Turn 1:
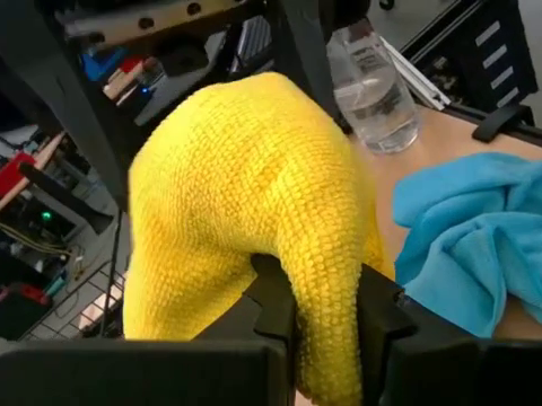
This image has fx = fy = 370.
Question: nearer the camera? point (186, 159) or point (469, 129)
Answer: Point (186, 159), it seems.

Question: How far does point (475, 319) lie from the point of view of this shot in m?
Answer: Approximately 0.269 metres.

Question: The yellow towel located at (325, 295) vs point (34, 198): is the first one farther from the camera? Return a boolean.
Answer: False

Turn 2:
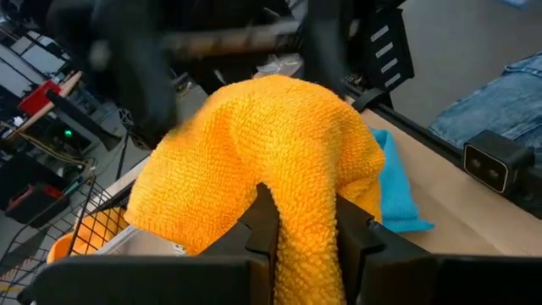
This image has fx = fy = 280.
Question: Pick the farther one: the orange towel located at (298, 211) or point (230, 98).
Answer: My answer is point (230, 98).

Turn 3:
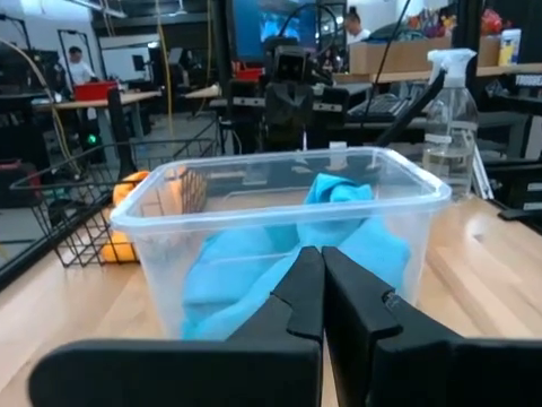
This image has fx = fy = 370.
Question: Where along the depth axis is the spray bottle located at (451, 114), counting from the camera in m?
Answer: Its depth is about 0.610 metres.

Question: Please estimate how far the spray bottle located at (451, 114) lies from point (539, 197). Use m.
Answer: Looks like 0.323 metres.

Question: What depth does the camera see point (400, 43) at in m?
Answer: The camera is 2.238 metres from point (400, 43).

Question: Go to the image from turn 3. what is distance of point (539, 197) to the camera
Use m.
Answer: Point (539, 197) sits about 0.743 metres away.

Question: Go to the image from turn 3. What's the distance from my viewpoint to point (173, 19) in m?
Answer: It's 5.089 metres away.

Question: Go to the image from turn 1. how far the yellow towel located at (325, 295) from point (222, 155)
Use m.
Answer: Somewhere around 0.043 metres.

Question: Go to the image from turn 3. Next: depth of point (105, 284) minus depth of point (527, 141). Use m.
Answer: I'd say -2.172 metres.

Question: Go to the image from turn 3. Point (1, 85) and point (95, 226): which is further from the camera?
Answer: Point (1, 85), I'd say.

